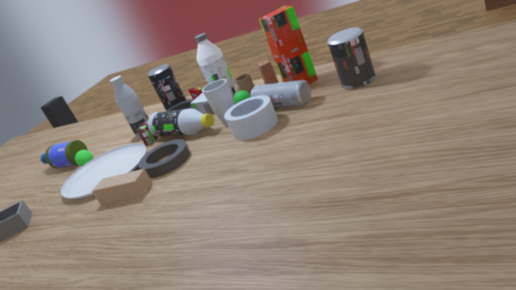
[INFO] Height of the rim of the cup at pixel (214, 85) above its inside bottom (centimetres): 9.0
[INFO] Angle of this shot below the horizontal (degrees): 25
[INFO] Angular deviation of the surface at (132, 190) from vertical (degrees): 0
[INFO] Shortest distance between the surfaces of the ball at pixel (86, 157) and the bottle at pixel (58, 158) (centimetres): 1.5
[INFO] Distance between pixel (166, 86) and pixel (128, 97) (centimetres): 13.3
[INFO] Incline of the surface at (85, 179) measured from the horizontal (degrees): 1
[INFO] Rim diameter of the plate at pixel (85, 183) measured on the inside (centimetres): 21.0
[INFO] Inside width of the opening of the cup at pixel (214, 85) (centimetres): 5.5
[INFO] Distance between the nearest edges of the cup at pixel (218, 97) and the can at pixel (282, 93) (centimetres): 4.1
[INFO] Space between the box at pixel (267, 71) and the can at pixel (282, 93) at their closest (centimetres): 6.0
